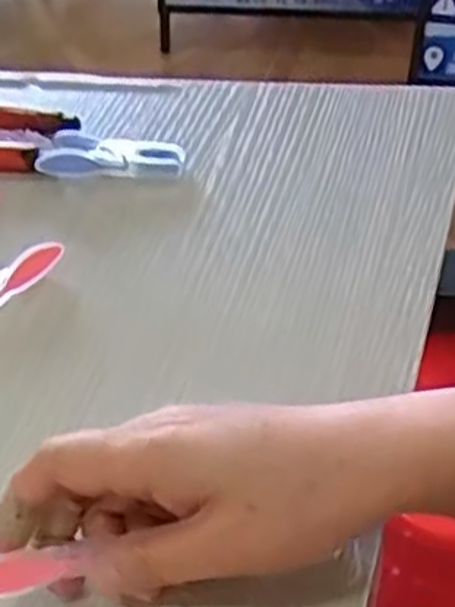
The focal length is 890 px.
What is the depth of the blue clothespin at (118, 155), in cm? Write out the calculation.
Endpoints: (36, 155), (185, 155)
Actual size ≈ 8.4 cm
Apparent size = 185 - 36 = 149 px
Distance = focal length × actual size / apparent size = 890 × 8.4 / 149 = 50.2 cm
